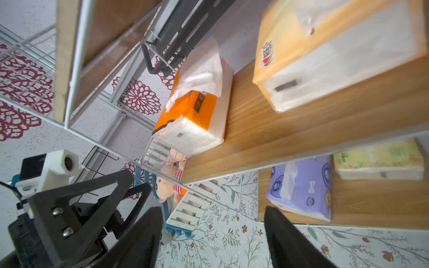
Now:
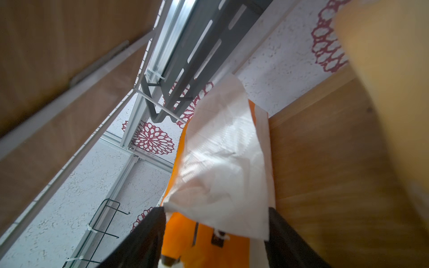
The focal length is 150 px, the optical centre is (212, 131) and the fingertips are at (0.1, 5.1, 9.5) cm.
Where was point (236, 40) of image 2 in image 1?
[218, 16]
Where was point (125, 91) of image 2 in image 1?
[133, 44]
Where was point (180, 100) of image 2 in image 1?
[174, 57]
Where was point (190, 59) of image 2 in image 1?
[184, 25]
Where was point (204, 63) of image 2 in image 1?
[194, 30]
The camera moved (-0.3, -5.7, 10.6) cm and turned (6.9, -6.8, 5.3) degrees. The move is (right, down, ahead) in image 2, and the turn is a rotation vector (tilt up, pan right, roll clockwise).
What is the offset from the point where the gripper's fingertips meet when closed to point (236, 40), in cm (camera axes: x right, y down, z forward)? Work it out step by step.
Same point in image 1: (218, 16)
Lens distortion: small, but non-square pixels can throw off triangulation
Depth by eye: about 18.2 cm
Right of the camera: about 2.9 cm
Down from the camera: about -10.3 cm
Offset = (right, down, depth) - fingertips = (2.9, -10.3, 18.2) - (0.1, 5.1, 9.5) = (2.8, -15.4, 8.7) cm
Would the fingertips close on that exact spot? no
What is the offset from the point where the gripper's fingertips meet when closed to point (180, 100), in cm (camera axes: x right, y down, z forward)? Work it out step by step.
Same point in image 1: (174, 57)
Lens distortion: small, but non-square pixels can throw off triangulation
Depth by eye: about 26.7 cm
Right of the camera: about -5.7 cm
Down from the camera: about -5.1 cm
Offset = (right, down, depth) - fingertips = (-5.7, -5.1, 26.7) - (0.1, 5.1, 9.5) = (-5.8, -10.2, 17.2) cm
Would the fingertips close on that exact spot? no
